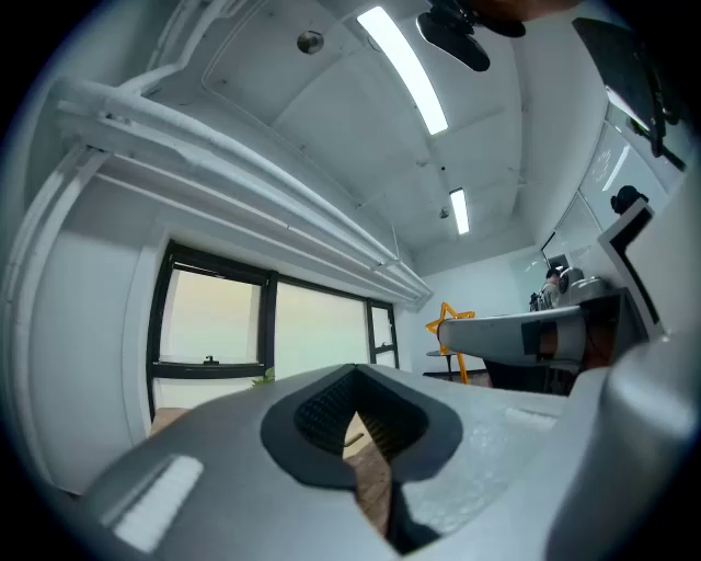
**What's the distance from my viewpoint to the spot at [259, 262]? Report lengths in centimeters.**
Close to 128.2 centimeters.

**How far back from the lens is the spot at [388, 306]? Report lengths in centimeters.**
The spot at [388, 306] sits about 314.4 centimeters away.

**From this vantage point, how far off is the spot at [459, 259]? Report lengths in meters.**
Close to 3.465 meters.

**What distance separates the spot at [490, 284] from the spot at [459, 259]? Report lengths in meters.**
Close to 0.899 meters.

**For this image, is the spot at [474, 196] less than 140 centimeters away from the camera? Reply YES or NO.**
NO

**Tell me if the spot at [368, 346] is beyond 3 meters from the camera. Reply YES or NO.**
NO

